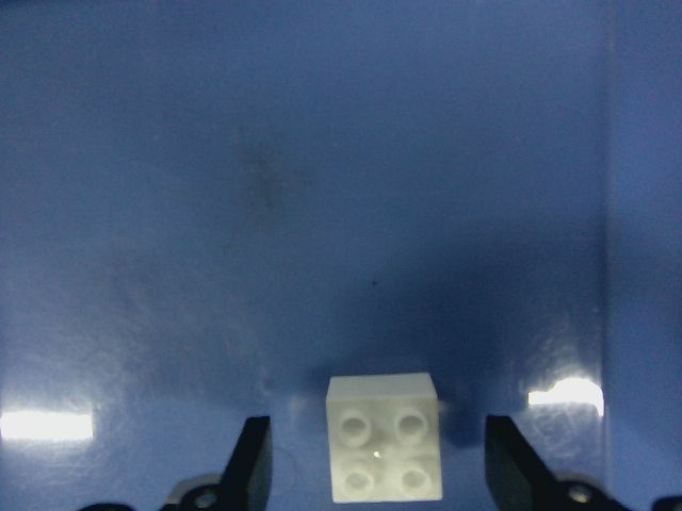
<question>Tell me the distance between pixel (58, 86) and pixel (664, 40). (in centimetres)</question>
<answer>Straight line: 18.3cm.</answer>
<question>Tell me the distance between pixel (86, 92) and pixel (589, 142). (in centimetres)</question>
<answer>Straight line: 15.8cm.</answer>
<question>Tell me the distance between pixel (164, 105) and pixel (490, 71). (in centimetres)</question>
<answer>Straight line: 10.2cm.</answer>
<question>What's the depth of pixel (376, 465) in this frame in centimetres?</question>
<answer>Somewhere near 14.7cm.</answer>
<question>Checking: how far is pixel (86, 92) from my camera right now in centimetres?</question>
<answer>Looks like 15.7cm.</answer>
